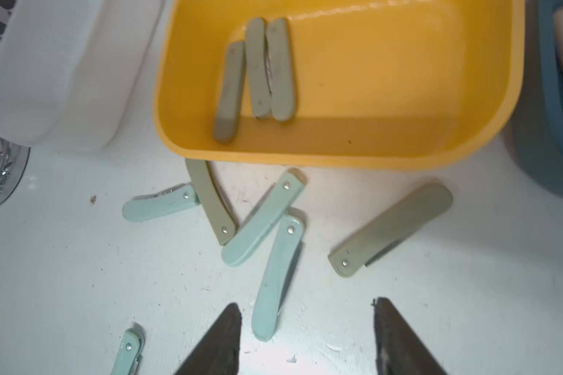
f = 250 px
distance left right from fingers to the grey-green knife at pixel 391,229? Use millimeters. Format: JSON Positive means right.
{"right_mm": 76}
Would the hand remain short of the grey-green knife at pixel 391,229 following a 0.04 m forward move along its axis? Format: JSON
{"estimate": true}
